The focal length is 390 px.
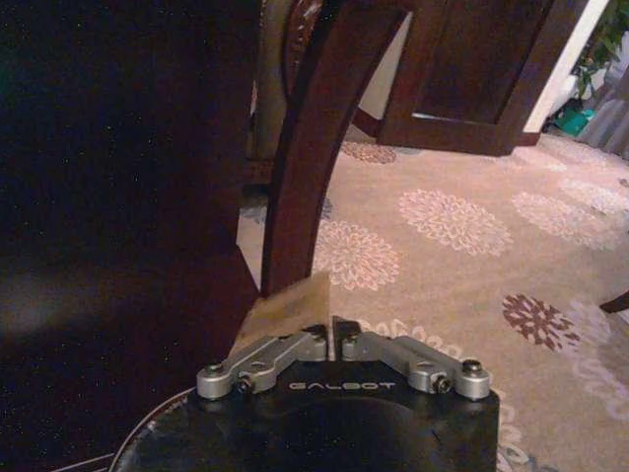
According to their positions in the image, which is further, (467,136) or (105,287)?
(467,136)

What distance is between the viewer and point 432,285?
1106 mm

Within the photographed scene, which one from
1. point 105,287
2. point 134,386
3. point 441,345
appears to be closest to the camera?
point 134,386

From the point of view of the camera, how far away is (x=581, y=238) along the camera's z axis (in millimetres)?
1559

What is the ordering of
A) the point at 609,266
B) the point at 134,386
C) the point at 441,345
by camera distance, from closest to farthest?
the point at 134,386 < the point at 441,345 < the point at 609,266

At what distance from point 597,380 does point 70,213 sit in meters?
1.220

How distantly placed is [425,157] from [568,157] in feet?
3.958

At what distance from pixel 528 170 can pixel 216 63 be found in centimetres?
196.9

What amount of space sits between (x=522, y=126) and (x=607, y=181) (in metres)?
0.637

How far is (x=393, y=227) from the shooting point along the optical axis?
1.321 metres

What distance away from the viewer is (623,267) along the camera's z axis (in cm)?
143.9

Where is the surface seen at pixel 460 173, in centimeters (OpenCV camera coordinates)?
(71.2, -30.4, 187.8)

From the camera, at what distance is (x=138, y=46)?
60.0cm

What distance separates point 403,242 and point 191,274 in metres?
0.701

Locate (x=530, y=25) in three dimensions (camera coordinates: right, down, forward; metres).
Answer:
(1.014, -0.988, 1.807)

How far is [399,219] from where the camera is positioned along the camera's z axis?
1.374m

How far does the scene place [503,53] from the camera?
73.02 inches

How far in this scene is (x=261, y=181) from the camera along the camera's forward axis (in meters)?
1.193

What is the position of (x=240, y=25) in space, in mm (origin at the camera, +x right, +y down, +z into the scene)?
(-129, -366, 666)

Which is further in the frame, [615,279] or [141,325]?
[615,279]

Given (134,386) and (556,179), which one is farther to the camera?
(556,179)

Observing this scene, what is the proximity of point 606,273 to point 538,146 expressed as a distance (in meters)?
1.430

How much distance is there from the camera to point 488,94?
1960 millimetres
